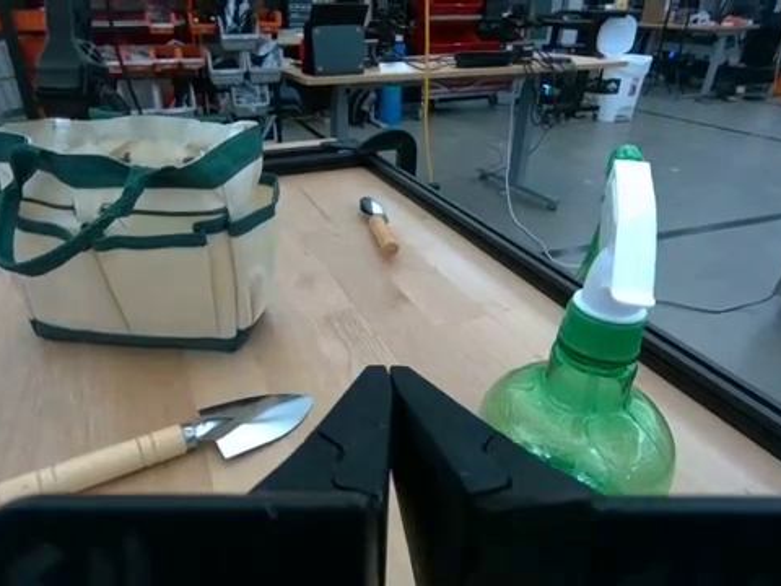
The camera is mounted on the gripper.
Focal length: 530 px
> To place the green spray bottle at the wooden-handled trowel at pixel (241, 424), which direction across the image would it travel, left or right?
left
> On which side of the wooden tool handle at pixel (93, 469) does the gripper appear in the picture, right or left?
right
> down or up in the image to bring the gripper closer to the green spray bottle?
down
